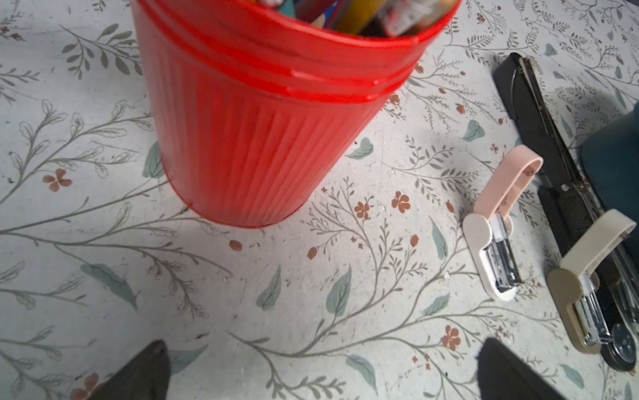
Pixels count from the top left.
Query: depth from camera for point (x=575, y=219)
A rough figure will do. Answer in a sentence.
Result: Point (x=575, y=219) appears at a camera distance of 286 mm.
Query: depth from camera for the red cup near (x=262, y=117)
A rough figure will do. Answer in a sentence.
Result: The red cup near (x=262, y=117) appears at a camera distance of 88 mm.
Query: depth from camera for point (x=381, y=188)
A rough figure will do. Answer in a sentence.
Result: Point (x=381, y=188) appears at a camera distance of 245 mm.
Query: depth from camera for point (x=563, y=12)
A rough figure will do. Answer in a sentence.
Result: Point (x=563, y=12) appears at a camera distance of 457 mm.
